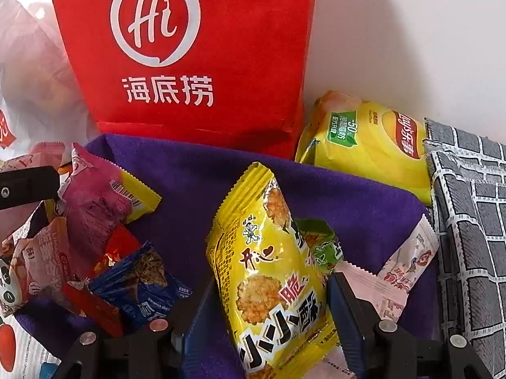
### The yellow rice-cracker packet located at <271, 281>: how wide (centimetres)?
4.2

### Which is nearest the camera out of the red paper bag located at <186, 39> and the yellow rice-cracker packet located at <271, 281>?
yellow rice-cracker packet

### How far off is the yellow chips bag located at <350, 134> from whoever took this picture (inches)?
8.4

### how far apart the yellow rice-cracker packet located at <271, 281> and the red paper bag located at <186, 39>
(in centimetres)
16.5

